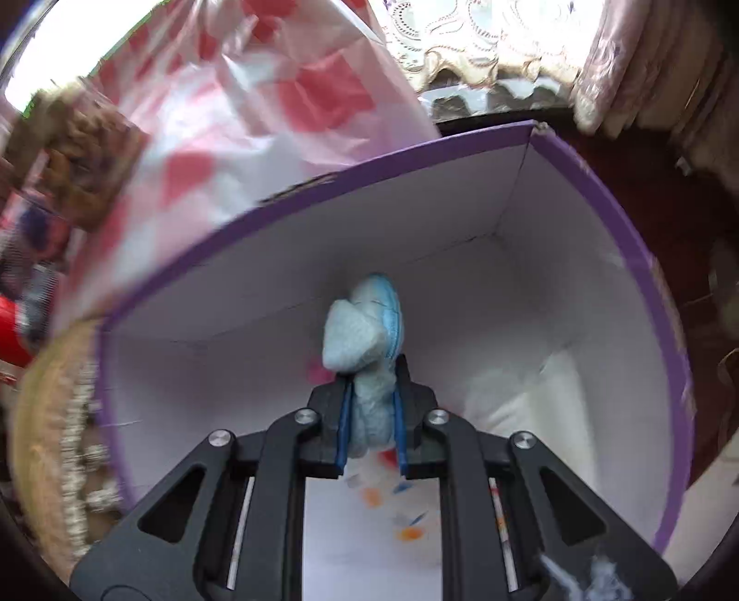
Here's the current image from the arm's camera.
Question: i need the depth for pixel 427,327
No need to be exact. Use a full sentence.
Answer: Pixel 427,327 appears at a camera distance of 16 cm.

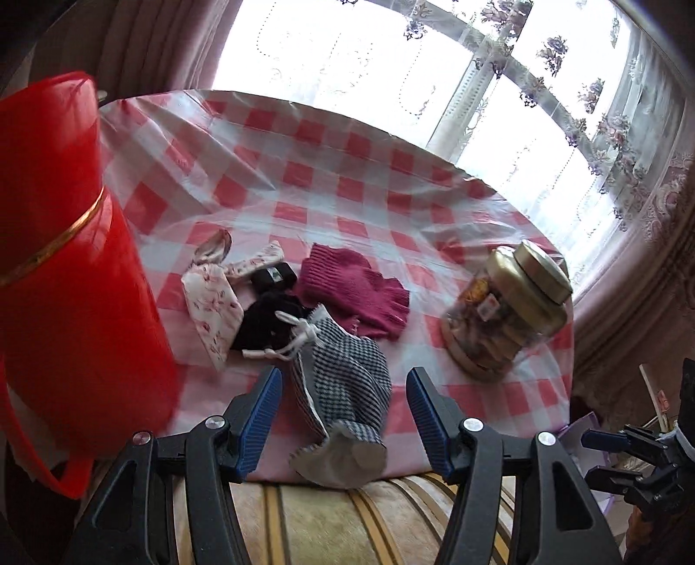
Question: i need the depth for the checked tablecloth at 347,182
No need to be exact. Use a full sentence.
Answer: The checked tablecloth at 347,182 appears at a camera distance of 53 cm.

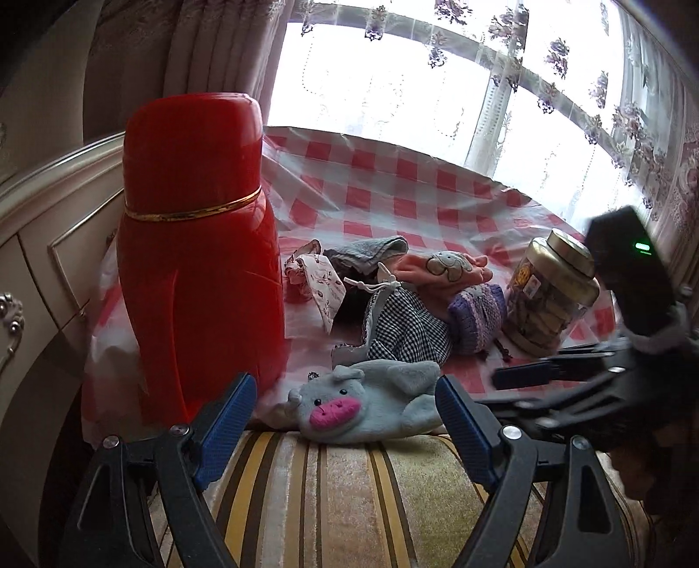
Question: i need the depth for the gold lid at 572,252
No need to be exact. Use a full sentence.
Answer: The gold lid at 572,252 appears at a camera distance of 26 cm.

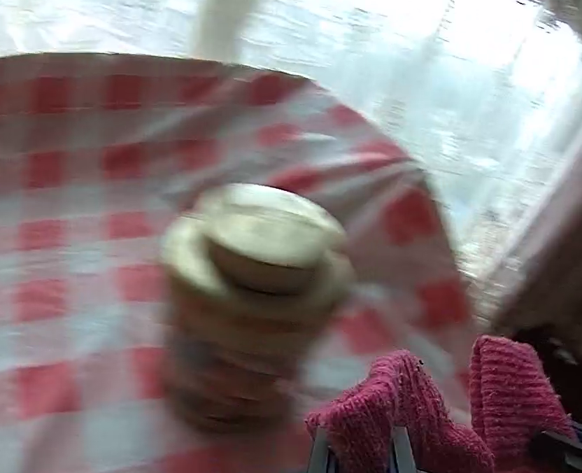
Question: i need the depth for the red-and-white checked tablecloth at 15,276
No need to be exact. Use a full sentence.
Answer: The red-and-white checked tablecloth at 15,276 appears at a camera distance of 40 cm.

